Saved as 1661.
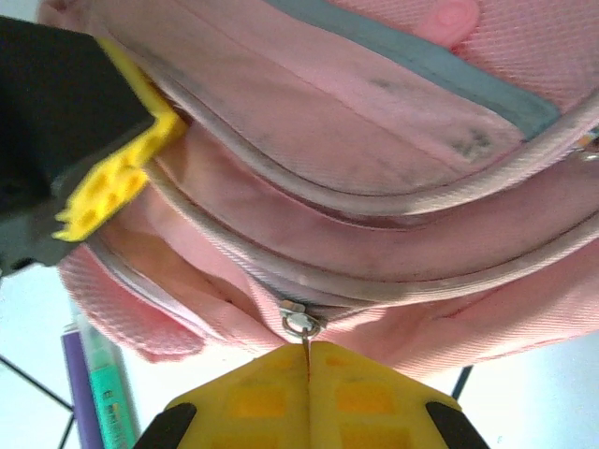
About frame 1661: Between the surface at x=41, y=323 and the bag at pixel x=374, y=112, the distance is 262 millimetres.
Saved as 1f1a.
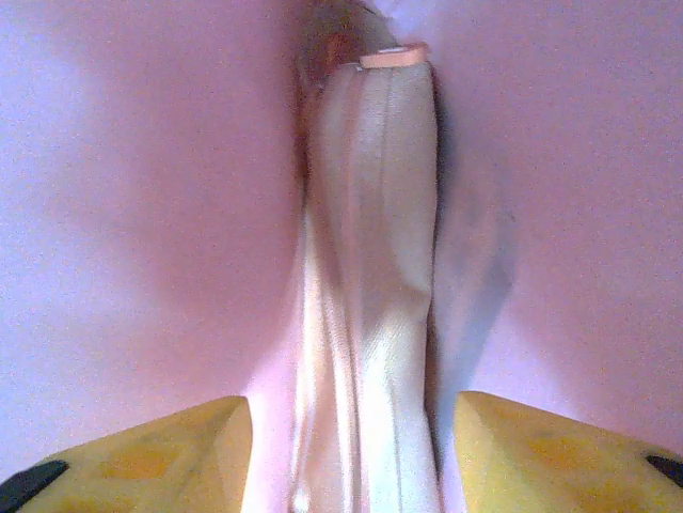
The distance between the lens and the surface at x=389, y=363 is 131 millimetres.
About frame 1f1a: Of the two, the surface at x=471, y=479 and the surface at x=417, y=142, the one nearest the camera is the surface at x=471, y=479.
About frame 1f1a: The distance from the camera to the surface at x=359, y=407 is 133 millimetres.
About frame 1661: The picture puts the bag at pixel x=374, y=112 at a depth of 122 millimetres.
